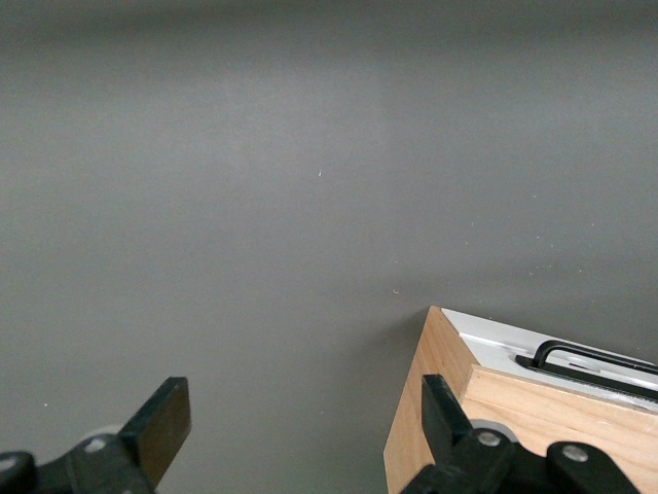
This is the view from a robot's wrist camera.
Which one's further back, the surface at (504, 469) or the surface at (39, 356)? surface at (39, 356)
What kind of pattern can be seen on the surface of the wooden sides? The light wood has a natural grain with faint streaks.
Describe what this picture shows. Two black gripper fingers are at the bottom of a plain grey surface, with a light wooden box-like object with a white top and a black handle at the lower right.
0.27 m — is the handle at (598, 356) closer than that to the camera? No.
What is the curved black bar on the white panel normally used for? Gripping to pull or lift
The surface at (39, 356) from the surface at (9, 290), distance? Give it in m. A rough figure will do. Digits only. 0.11
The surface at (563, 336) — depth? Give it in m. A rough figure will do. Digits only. 0.60
